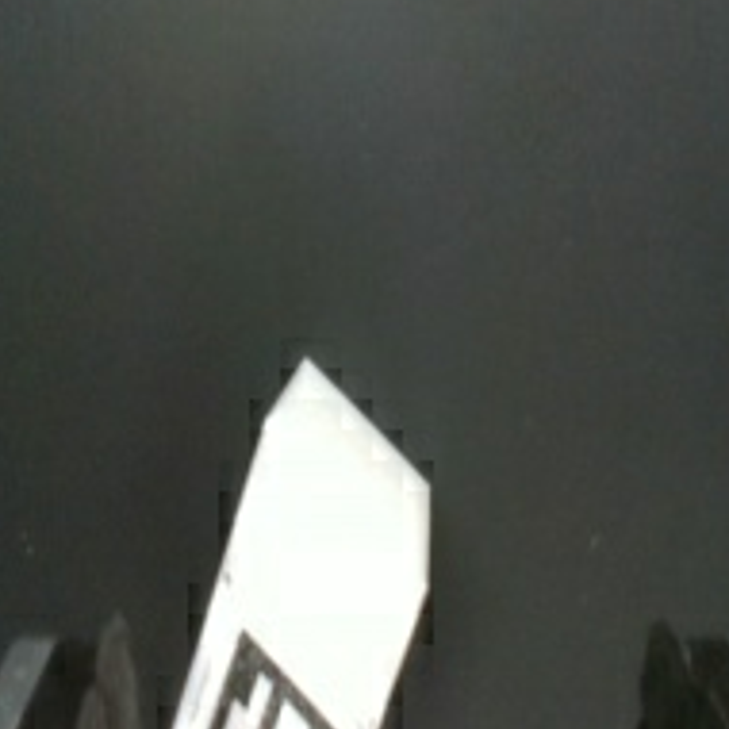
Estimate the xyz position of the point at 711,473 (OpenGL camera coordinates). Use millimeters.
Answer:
(67, -12, -119)

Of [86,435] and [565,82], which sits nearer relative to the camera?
[565,82]

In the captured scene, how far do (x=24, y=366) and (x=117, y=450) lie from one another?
2.4cm

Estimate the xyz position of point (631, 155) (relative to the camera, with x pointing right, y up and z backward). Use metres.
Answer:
(0.050, 0.022, -0.115)

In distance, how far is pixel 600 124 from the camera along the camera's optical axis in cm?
11.5

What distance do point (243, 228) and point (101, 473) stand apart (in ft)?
0.153

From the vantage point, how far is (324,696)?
10.2cm

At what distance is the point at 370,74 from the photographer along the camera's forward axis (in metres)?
0.119

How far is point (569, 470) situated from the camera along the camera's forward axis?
0.123 meters

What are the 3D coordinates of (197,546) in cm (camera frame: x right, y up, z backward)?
(-3.7, -2.3, -13.5)

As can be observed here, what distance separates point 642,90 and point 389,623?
0.236 feet

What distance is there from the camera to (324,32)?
12.0cm

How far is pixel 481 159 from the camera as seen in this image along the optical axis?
0.389 feet

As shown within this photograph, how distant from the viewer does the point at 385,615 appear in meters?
0.099

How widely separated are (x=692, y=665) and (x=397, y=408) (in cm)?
6.2

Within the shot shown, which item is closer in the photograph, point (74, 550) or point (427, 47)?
point (427, 47)

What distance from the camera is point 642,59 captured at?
0.371 feet

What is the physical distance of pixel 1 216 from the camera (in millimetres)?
133

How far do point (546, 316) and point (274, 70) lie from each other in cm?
6.1

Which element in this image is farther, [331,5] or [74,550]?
[74,550]
